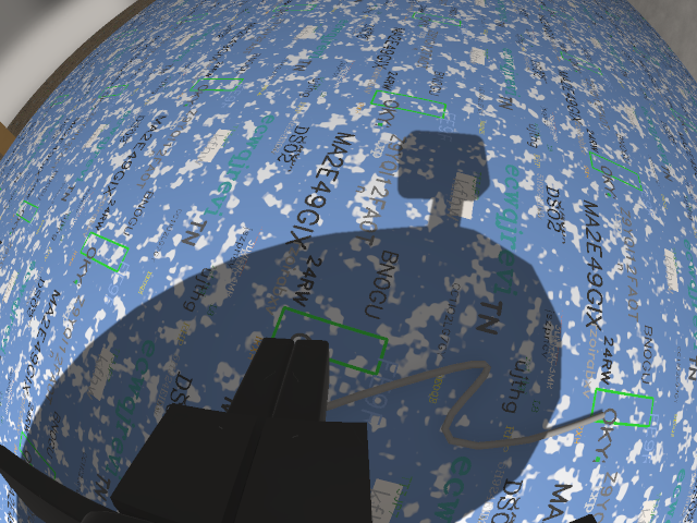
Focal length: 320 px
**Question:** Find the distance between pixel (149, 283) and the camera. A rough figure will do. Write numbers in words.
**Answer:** seventeen centimetres

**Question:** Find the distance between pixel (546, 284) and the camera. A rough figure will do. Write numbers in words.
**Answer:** sixteen centimetres

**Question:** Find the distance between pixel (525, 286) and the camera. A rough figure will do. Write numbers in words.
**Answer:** sixteen centimetres

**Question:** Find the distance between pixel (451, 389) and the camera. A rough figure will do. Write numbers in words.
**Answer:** fourteen centimetres

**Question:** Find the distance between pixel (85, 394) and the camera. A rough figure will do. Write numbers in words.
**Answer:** fifteen centimetres

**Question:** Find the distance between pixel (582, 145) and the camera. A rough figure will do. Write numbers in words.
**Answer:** twenty centimetres

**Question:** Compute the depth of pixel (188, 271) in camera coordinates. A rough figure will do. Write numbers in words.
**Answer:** eighteen centimetres

